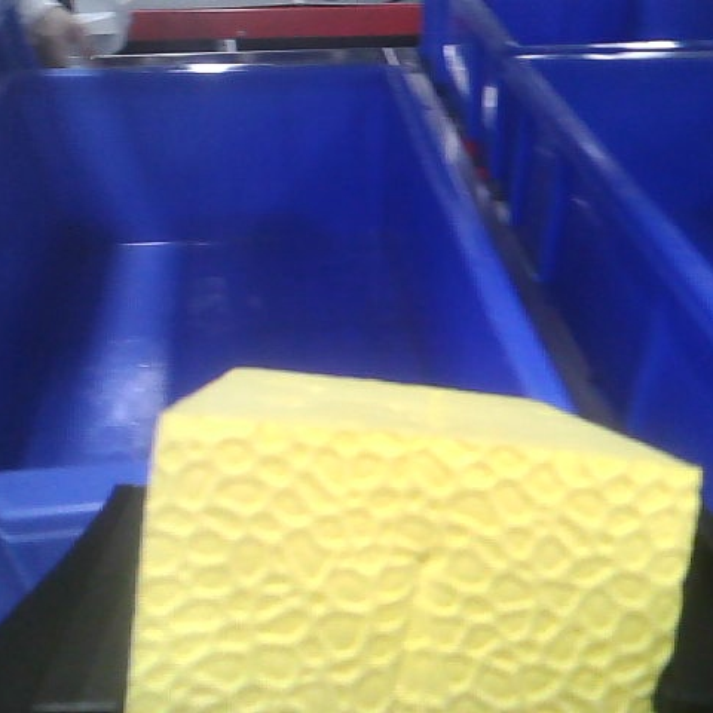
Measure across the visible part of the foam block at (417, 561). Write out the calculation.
Actual size ≈ 5.8 cm
Edges: (142, 536), (682, 586)
Apparent size = sqrt((682 - 142)^2 + (586 - 536)^2) = 542 px
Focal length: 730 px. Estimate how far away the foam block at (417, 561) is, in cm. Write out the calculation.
Distance = focal length * actual size / apparent size = 730 * 5.8 / 542 = 7.8 cm
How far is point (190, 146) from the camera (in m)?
0.684
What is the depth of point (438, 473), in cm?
7.8
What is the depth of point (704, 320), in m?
0.379
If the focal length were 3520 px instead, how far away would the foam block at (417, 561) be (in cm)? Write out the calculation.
Distance = focal length * actual size / apparent size = 3520 * 5.8 / 542 = 37.7 cm
